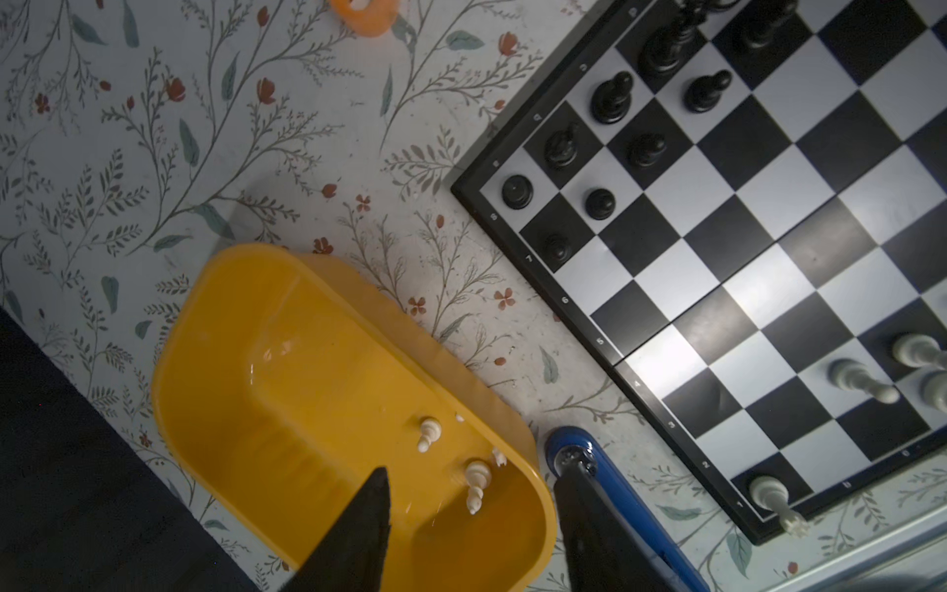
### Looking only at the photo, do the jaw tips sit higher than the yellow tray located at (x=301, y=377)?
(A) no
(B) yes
A

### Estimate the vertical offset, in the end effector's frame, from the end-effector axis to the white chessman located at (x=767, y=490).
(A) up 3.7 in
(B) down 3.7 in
B

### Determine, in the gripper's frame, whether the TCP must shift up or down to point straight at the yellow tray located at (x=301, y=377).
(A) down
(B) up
A

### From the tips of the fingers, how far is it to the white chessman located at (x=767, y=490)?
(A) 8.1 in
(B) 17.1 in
A

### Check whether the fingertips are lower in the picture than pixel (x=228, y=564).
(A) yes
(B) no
B

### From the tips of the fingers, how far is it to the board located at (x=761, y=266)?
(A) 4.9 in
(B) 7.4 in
B

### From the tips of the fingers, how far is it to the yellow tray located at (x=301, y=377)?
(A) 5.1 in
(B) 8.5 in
B

